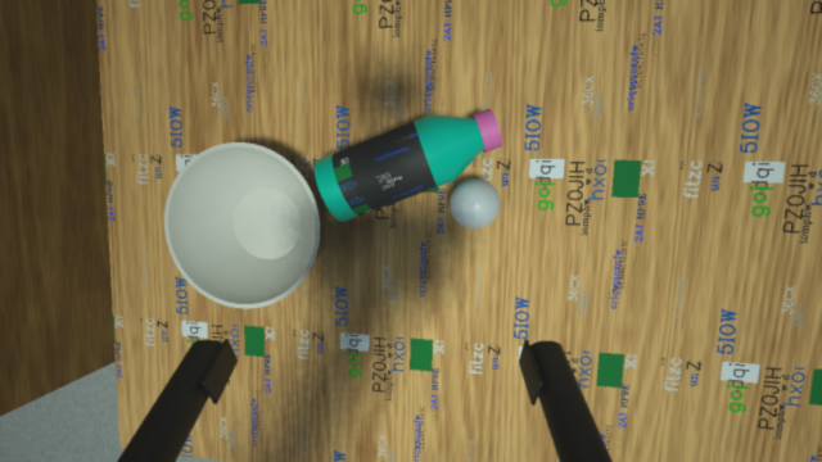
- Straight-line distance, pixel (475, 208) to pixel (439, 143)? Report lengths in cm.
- 5.5 cm
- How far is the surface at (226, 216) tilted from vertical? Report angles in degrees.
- 45°
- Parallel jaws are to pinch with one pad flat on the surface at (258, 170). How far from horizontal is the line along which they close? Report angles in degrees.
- 40°
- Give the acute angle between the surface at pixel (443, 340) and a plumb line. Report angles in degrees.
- 90°
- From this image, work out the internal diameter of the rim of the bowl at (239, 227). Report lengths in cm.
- 12.6 cm
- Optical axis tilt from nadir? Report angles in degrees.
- 9°
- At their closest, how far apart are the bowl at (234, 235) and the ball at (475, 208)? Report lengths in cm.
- 10.3 cm
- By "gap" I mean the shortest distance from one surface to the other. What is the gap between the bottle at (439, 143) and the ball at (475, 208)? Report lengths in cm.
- 0.5 cm
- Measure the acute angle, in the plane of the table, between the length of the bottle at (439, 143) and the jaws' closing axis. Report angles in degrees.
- 20°
